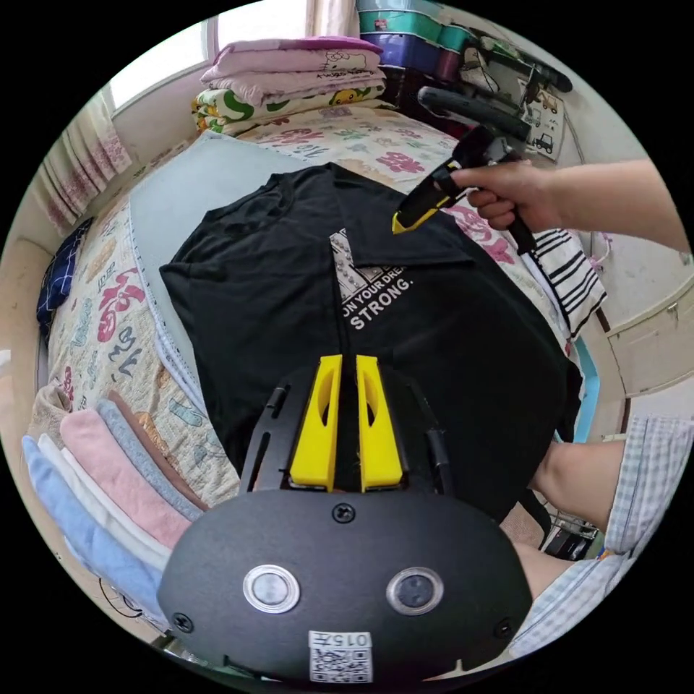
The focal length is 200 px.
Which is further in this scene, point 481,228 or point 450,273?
point 481,228

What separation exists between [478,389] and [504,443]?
11.2cm

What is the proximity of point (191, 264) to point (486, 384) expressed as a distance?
0.59 meters

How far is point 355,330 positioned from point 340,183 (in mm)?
375

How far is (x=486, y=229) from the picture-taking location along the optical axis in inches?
16.40

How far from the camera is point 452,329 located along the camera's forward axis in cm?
30.7

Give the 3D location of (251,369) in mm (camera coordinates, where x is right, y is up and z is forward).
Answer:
(-138, -22, 271)

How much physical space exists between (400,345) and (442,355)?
6.9 centimetres

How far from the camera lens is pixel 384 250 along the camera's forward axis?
33.3cm

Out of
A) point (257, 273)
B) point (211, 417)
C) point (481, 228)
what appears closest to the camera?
point (211, 417)

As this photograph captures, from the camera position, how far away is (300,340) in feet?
0.94

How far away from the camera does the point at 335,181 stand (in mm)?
377

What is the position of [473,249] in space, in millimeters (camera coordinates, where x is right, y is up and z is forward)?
(283, 236, 369)

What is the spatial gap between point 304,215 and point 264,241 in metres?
0.10

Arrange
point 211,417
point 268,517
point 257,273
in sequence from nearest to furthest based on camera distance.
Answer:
point 268,517, point 211,417, point 257,273

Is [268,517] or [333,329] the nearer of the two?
[268,517]

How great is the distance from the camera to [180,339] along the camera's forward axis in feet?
0.92

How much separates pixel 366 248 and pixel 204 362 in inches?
13.12

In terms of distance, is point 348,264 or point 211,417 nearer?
point 211,417

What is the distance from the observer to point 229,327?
0.29 metres

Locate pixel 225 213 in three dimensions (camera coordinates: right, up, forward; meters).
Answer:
(-0.280, 0.320, 0.347)

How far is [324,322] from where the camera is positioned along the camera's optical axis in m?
0.30

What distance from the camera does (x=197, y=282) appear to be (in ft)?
0.99
